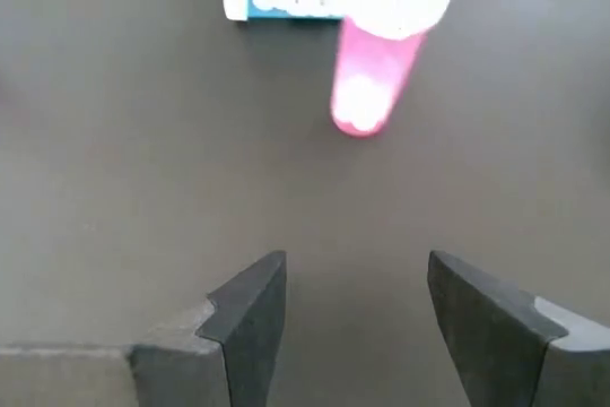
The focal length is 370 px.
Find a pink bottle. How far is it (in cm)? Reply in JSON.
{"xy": [385, 24], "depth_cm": 9.2}
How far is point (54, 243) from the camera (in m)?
0.12
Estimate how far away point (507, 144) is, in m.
0.15
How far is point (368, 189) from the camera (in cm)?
13.9
